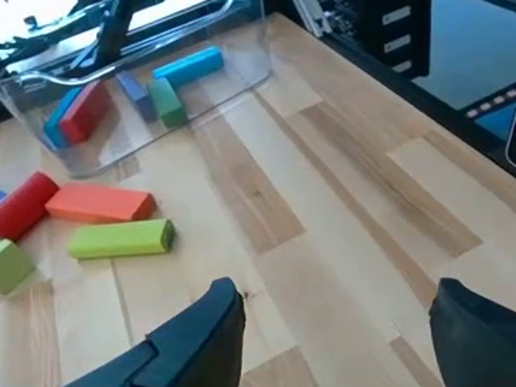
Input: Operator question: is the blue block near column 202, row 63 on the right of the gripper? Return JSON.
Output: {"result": false}
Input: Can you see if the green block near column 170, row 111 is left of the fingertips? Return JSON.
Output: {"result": true}
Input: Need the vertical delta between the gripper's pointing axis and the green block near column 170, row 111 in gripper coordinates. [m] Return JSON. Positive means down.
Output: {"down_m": -0.009}
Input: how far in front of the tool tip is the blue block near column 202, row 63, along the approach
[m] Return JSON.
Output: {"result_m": 0.347}
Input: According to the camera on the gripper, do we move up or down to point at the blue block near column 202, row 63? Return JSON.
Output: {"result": "up"}
